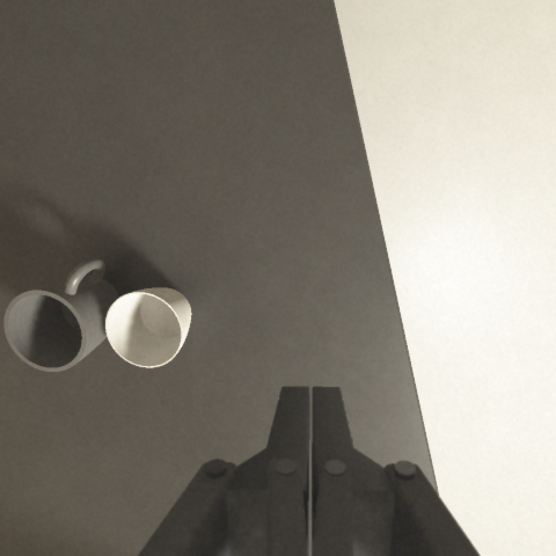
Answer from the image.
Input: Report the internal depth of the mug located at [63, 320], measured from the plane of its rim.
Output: 64 millimetres
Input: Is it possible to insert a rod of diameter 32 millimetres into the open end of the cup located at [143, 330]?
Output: Yes
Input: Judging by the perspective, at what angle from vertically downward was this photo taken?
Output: 18 degrees
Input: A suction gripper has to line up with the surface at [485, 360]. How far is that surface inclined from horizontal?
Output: 0 degrees
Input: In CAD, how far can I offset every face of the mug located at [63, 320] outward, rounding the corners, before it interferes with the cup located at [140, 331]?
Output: 6 millimetres
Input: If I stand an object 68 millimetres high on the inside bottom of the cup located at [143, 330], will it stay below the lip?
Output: No
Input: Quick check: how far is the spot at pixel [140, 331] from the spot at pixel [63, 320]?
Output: 80 millimetres
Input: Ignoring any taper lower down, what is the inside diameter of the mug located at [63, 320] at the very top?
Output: 65 millimetres
